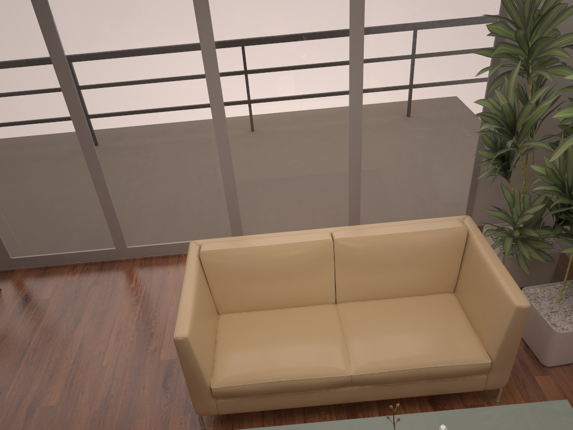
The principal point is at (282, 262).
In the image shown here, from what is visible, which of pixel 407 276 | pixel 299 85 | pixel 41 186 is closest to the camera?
pixel 407 276

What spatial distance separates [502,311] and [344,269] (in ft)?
2.99

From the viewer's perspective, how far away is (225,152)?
12.5ft

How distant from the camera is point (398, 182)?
4076 millimetres

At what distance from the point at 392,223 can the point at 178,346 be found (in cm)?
151

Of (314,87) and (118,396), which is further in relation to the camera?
(314,87)

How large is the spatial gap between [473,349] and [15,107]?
3.46 m

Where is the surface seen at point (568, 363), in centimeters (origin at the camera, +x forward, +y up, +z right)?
(309, -63, 179)

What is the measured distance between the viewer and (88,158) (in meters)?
3.80

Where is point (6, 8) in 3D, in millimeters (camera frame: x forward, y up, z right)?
(3167, 1630, -1768)

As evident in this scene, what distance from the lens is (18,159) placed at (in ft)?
12.4

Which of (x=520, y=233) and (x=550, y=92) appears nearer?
(x=520, y=233)

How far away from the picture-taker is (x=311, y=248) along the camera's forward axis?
115 inches

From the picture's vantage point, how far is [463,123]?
3798mm

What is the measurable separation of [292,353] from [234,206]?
1722 mm

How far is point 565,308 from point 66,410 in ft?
10.5

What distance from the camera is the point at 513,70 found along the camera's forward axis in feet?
9.29

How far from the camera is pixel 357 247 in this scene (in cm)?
294

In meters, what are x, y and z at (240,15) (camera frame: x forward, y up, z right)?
(3.26, 1.64, -0.28)

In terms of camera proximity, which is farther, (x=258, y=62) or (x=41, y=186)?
(x=41, y=186)

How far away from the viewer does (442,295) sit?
10.2 ft

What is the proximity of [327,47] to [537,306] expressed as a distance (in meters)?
2.21

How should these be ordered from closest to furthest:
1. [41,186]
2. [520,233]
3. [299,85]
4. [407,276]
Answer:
[407,276] → [520,233] → [299,85] → [41,186]
